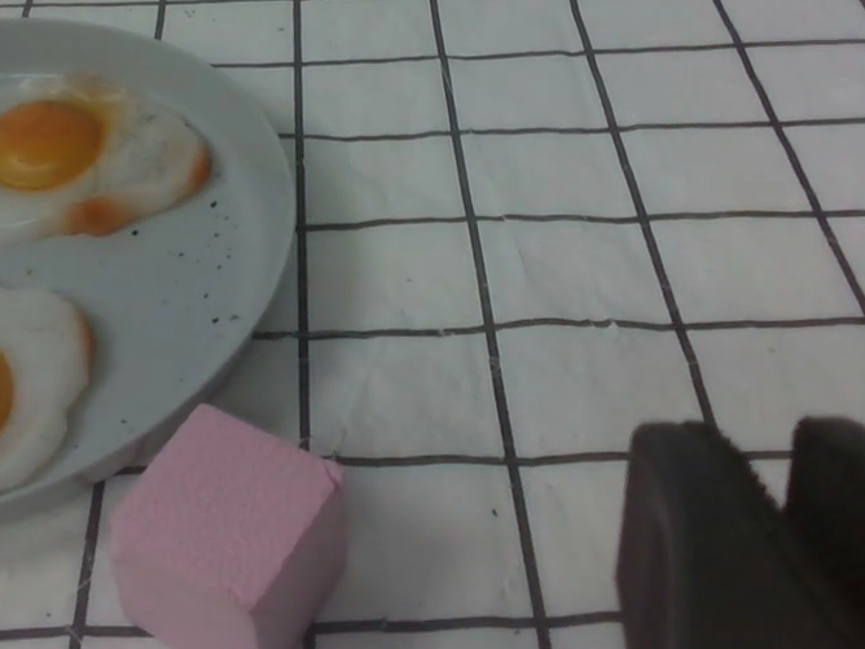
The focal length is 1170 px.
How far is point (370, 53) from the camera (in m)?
0.391
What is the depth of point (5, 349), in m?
0.293
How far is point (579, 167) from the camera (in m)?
0.344
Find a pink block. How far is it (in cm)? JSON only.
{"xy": [225, 533], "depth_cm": 22.4}
